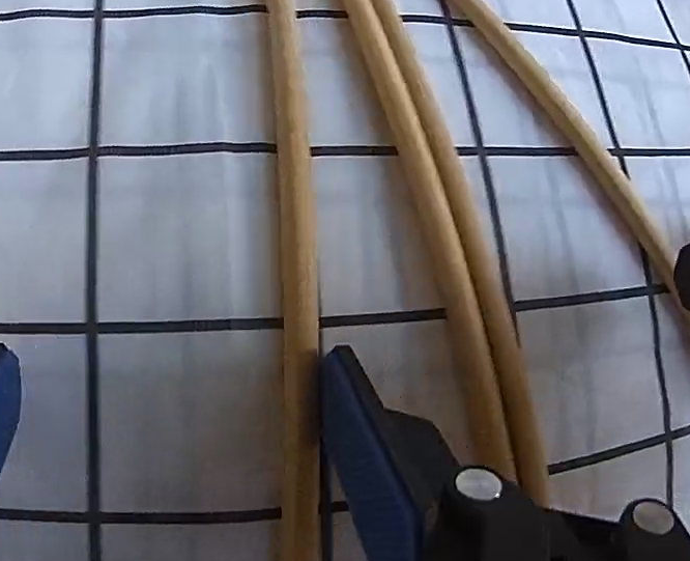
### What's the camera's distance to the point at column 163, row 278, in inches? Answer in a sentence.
The z-distance from the camera to the point at column 163, row 278 is 5.0 in.

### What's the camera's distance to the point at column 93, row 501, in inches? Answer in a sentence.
The z-distance from the camera to the point at column 93, row 501 is 4.4 in.

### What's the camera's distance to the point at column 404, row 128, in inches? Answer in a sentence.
The z-distance from the camera to the point at column 404, row 128 is 5.7 in.

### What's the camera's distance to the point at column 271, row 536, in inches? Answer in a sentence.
The z-distance from the camera to the point at column 271, row 536 is 4.7 in.

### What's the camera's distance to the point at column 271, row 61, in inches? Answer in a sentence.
The z-distance from the camera to the point at column 271, row 61 is 5.7 in.

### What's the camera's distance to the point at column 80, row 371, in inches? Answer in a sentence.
The z-distance from the camera to the point at column 80, row 371 is 4.6 in.

